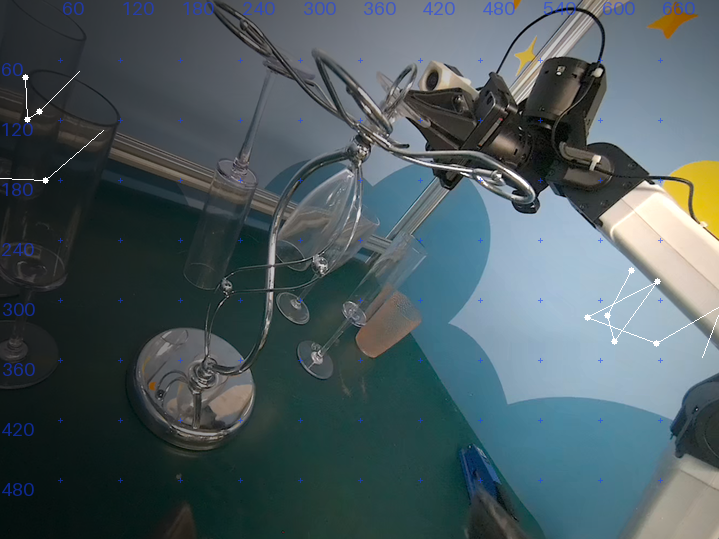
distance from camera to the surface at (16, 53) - 25 cm.
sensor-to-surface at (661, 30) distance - 76 cm.
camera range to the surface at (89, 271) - 41 cm.
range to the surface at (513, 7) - 75 cm.
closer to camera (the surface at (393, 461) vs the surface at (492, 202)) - The surface at (393, 461).
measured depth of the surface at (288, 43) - 58 cm.
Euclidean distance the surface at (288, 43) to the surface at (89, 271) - 42 cm.
